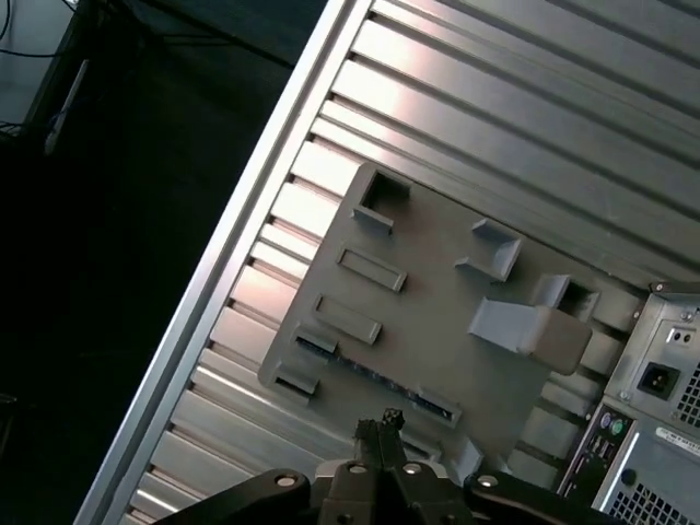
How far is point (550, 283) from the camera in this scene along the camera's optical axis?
0.339m

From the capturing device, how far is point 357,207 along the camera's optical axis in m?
0.326

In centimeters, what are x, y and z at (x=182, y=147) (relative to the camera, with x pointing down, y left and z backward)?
(-34.4, 47.2, -122.5)

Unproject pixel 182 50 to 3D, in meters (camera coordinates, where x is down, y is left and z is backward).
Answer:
(-0.627, 0.480, -1.239)

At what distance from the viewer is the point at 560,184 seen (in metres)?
0.366

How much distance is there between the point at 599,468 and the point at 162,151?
1.254 metres

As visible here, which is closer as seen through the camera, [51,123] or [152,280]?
[51,123]

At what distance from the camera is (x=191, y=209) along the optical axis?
1.214 meters

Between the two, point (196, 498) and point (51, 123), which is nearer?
point (196, 498)

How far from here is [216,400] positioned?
1.235 feet

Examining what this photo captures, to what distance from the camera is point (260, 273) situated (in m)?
0.374

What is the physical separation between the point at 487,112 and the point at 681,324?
0.227 m

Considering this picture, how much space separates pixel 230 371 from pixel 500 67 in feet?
1.151

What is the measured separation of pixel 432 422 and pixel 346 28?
0.346 m

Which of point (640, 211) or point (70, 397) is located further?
point (70, 397)

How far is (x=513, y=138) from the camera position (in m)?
0.369

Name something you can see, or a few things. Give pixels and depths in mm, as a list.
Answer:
- gray holder (438, 294): 360 mm
- open computer case (656, 394): 314 mm
- ribbed metal table (525, 97): 370 mm
- tall bent post (525, 329): 234 mm

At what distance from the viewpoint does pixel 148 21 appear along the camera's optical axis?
1.171 m
